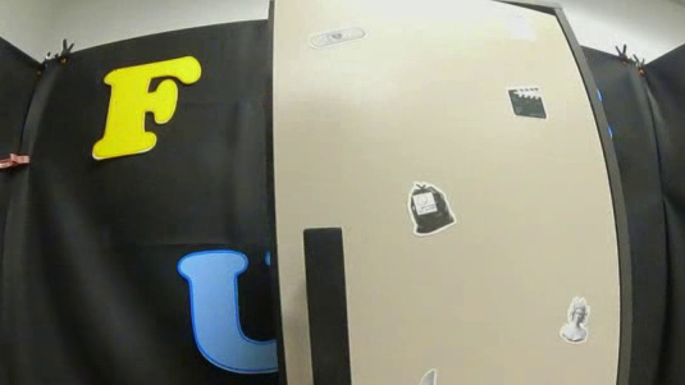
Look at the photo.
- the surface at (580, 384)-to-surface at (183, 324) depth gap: 47.2cm
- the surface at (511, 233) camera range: 36.9cm
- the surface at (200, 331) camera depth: 79.8cm
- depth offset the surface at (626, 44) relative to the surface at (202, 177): 20.5cm
